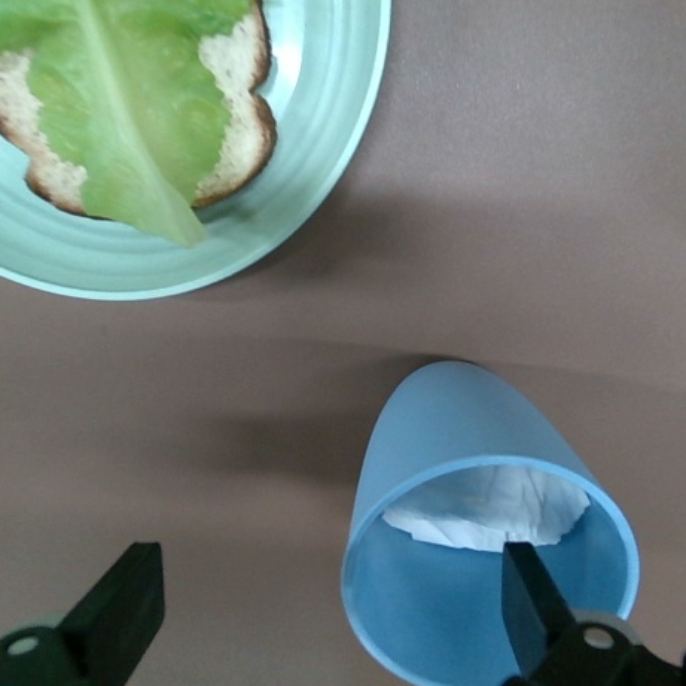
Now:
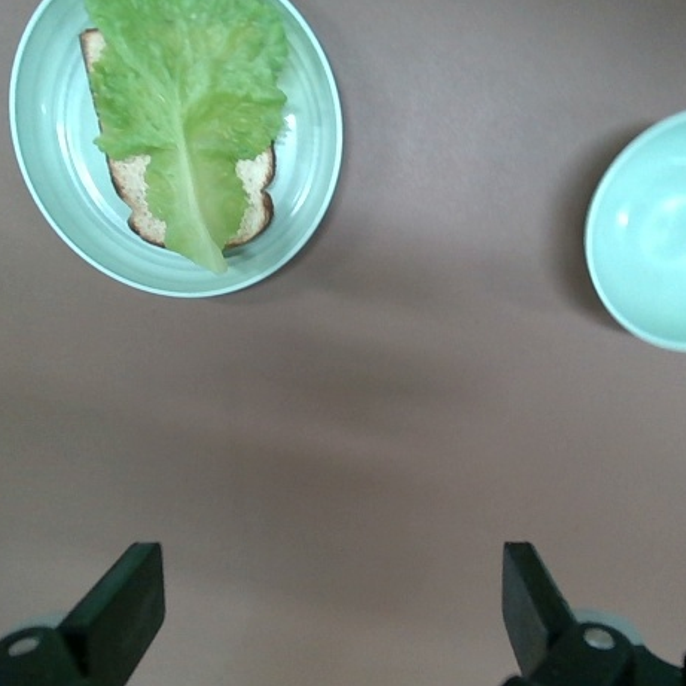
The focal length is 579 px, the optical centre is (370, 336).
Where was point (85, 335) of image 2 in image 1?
[1, 381]
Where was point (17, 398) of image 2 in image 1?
out of view
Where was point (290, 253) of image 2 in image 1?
[316, 200]
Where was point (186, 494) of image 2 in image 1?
[199, 602]
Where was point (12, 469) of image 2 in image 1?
out of view
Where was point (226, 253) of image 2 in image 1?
[205, 214]
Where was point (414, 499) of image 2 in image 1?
hidden
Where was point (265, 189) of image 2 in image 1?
[258, 90]
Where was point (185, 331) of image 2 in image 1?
[157, 354]
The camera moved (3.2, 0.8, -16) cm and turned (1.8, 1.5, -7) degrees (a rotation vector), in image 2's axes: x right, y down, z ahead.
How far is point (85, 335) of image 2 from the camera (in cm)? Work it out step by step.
In image 1: (1, 381)
Lens distortion: small
With the camera's turn undone = (1, 381) rotated by (-1.8, -1.5, 7) degrees = (-25, 353)
Disparity in x = -25 - 85 = -110 px
Pixels from centre = -25 - 370 = -395 px
Depth = (focal length × move right - pixels from centre × move ahead) / disparity = (579 × 3.2 - (-395) × (-16)) / (-110) = (1852.8 - 6320) / (-110) = -4467.2 / (-110) = 40.6 cm
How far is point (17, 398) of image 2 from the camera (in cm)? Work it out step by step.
In image 1: out of view, so can't triangulate
Depth ≈ 41.8 cm
